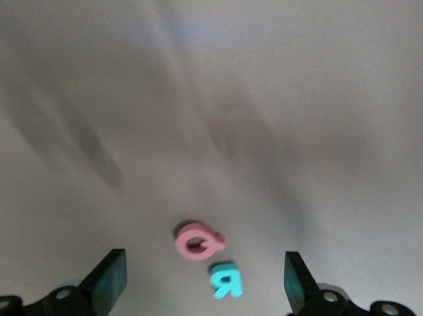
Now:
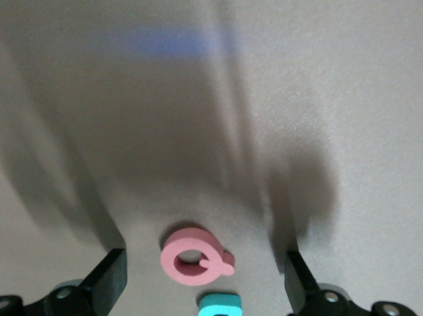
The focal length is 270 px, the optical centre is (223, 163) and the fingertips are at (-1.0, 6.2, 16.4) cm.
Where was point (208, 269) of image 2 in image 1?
[208, 247]
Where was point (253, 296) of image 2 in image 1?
[246, 261]
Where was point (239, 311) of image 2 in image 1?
[237, 272]
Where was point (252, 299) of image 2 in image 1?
[245, 263]
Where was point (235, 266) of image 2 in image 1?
[226, 242]
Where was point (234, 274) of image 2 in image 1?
[226, 248]
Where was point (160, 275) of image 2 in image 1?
[176, 256]
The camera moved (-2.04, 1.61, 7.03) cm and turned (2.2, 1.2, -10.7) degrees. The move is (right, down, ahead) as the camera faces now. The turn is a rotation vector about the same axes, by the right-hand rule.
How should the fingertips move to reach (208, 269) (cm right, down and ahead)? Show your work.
In image 1: (208, 247)
Lens distortion: small
With the camera's turn undone = (208, 247) rotated by (-2.2, -1.2, 10.7) degrees = (186, 254)
Disparity in x = 186 - 208 = -22 px
Pixels from centre = 186 - 223 = -37 px
Depth = (focal length * move right - pixels from centre * move ahead) / disparity = (270 * (-2.04) - (-37) * 7.03) / (-22) = (-550.8 - (-260.11)) / (-22) = -290.69 / (-22) = 13.2 cm
Right of the camera = (x - centre x) * depth / focal length = (208 - 223) * 13.2 / 270 = -0.7 cm
Down from the camera = (y - centre y) * depth / focal length = (269 - 163) * 13.2 / 270 = 5.2 cm
Offset = (right, down, depth) - fingertips = (-0.7, 5.2, 13.2) - (-1.0, 6.2, 16.4) = (0.3, -1.0, -3.2) cm
Is that point where the fingertips would close? maybe
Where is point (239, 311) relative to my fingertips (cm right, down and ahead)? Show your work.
In image 1: (237, 272)
Lens distortion: small
With the camera's turn undone = (237, 272) rotated by (-2.2, -1.2, 10.7) degrees = (210, 284)
Disparity in x = 210 - 239 = -29 px
Pixels from centre = 210 - 223 = -13 px
Depth = (focal length * move right - pixels from centre * move ahead) / disparity = (270 * (-2.04) - (-13) * 7.03) / (-29) = (-550.8 - (-91.39)) / (-29) = -459.41 / (-29) = 15.8 cm
Right of the camera = (x - centre x) * depth / focal length = (239 - 223) * 15.8 / 270 = 0.9 cm
Down from the camera = (y - centre y) * depth / focal length = (311 - 163) * 15.8 / 270 = 8.7 cm
Offset = (right, down, depth) - fingertips = (0.9, 8.7, 15.8) - (-1.0, 6.2, 16.4) = (1.9, 2.5, -0.6) cm
Is that point where the fingertips would close? no
